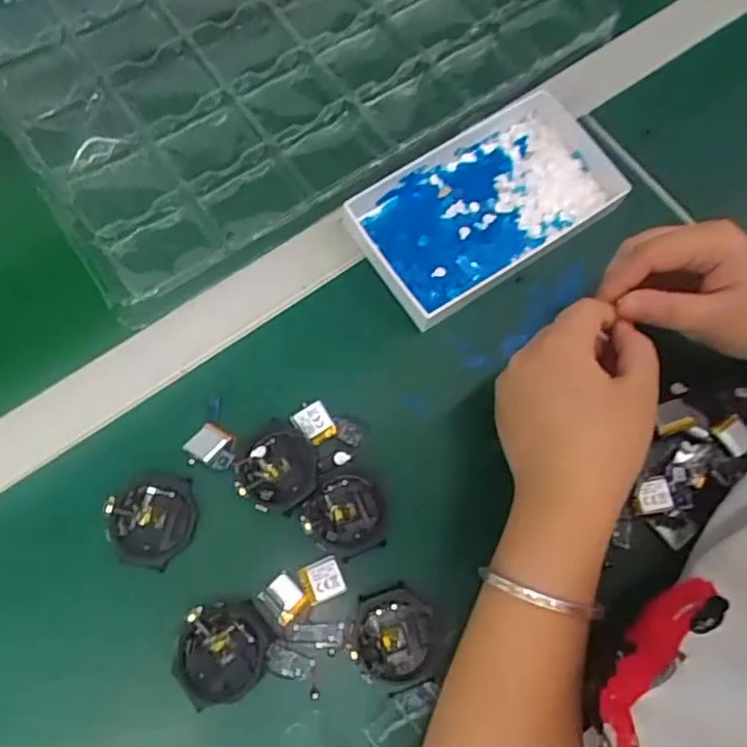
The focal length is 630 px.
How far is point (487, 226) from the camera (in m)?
0.43
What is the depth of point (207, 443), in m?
0.38
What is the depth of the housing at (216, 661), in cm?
34.9
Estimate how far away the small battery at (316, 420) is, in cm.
39.0
